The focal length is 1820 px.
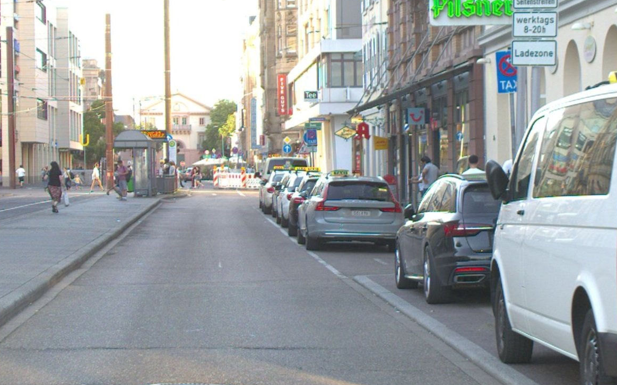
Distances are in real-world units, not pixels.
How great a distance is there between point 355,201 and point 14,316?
17.6 meters

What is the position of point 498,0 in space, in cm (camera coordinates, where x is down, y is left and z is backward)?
(-422, -420, -4033)

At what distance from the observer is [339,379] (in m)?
12.6

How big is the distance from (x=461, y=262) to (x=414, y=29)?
4796 centimetres

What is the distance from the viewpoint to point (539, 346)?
13411 millimetres

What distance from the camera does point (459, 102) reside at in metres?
52.2

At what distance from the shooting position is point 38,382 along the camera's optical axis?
12.2 metres

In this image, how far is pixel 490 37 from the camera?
47.5 meters

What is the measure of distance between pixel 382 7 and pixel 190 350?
212 ft

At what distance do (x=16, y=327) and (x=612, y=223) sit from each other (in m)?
7.50

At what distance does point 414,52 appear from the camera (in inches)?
2613

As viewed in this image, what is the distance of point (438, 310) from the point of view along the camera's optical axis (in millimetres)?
18167

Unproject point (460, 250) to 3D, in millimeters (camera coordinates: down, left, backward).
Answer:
(609, -1596, -19208)

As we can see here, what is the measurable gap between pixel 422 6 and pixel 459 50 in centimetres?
1003

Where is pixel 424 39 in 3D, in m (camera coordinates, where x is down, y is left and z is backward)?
(-5.22, -3.97, -62.74)

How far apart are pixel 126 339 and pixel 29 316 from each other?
2.31 meters

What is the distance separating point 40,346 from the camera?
1478 cm

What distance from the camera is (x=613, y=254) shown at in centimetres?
994
